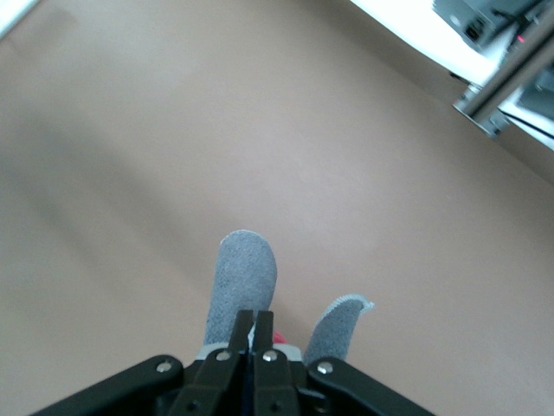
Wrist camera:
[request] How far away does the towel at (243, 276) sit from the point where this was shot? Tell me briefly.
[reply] Roughly 15.2 centimetres.
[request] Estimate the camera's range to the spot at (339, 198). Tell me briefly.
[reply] Close to 55.1 centimetres.
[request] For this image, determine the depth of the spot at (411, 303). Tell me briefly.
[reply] 50.6 centimetres, roughly.
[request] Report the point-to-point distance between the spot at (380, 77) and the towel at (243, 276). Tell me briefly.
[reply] Roughly 53.5 centimetres.
